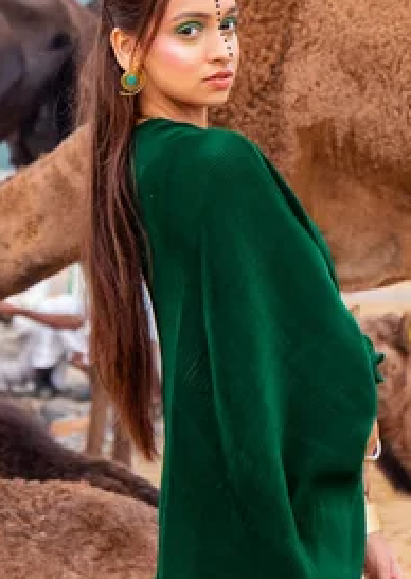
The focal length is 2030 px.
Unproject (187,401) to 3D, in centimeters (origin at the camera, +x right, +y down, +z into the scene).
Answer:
(-2, 14, 256)

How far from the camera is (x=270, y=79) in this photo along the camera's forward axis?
19.3 feet

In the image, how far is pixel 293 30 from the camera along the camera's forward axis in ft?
19.4

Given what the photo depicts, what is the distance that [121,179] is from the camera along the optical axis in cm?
268

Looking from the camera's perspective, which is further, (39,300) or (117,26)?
(39,300)

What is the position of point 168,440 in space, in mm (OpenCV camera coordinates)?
(-47, 191, 2597)

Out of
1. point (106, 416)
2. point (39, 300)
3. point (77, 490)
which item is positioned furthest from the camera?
point (39, 300)

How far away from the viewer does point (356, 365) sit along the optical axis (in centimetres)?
256

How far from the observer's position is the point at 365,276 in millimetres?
6222

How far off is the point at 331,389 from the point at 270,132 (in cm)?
339

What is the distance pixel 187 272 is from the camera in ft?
8.42

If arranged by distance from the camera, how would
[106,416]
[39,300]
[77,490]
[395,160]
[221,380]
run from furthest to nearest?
[39,300] → [106,416] → [395,160] → [77,490] → [221,380]

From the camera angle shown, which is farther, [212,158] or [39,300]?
[39,300]

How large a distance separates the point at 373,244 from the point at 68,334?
423 centimetres

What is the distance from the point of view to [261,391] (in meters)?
2.49

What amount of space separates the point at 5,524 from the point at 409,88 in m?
2.58

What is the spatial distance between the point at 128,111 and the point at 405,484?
7.88 ft

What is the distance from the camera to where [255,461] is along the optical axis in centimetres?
249

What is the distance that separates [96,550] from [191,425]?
1.23 meters

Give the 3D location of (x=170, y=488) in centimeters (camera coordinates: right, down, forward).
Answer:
(-4, 25, 259)

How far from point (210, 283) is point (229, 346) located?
8 centimetres

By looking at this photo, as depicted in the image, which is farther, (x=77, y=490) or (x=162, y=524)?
(x=77, y=490)

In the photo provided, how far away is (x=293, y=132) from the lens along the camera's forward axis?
590 centimetres
